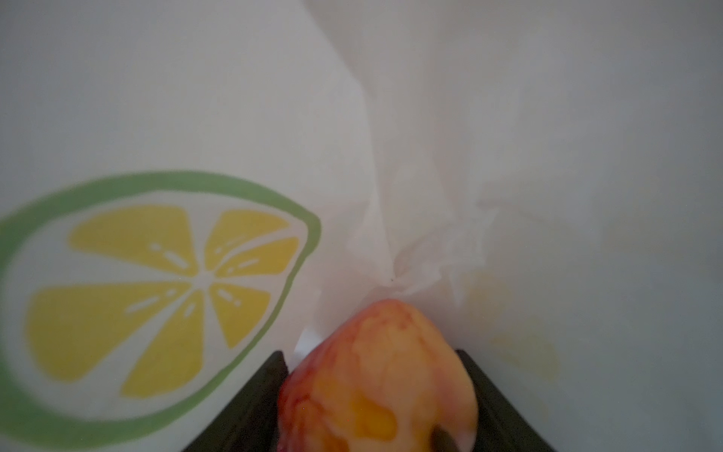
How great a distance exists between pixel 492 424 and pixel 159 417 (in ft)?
0.49

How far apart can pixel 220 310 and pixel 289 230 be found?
0.05 m

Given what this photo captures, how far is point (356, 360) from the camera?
66mm

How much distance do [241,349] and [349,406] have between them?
88 mm

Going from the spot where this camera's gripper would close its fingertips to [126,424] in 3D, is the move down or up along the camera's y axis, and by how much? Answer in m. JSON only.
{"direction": "down", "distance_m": 0.040}

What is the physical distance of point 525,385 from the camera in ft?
0.28

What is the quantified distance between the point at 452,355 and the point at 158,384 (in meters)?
0.14

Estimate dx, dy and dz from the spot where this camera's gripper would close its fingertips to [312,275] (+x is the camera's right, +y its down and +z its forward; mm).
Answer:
(-26, -26, 28)

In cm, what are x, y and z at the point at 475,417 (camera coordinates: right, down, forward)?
(2.7, 4.6, 6.3)

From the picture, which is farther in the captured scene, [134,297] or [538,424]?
[134,297]

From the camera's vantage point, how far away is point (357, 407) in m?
0.06

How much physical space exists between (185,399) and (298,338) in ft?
0.21

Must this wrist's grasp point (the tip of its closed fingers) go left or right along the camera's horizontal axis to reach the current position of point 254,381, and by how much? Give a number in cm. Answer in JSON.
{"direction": "left", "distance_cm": 3.4}

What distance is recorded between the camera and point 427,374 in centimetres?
6.6

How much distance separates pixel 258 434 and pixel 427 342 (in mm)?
56

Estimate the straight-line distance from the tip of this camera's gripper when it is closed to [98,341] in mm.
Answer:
129

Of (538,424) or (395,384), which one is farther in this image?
(538,424)

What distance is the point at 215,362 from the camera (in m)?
0.12

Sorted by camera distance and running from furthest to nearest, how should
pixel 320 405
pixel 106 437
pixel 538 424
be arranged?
pixel 106 437
pixel 538 424
pixel 320 405

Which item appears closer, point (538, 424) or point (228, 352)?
point (538, 424)

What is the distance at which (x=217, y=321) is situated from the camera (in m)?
0.12

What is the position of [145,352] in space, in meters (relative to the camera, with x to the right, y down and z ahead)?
(-0.106, 0.059, 0.121)

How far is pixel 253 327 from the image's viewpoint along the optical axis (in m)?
0.12

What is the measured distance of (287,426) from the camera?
2.61 inches

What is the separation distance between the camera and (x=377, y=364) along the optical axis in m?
0.07

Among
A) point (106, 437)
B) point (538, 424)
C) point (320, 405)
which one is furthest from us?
point (106, 437)

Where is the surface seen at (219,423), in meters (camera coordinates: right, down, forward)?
(-0.037, 0.047, 0.063)
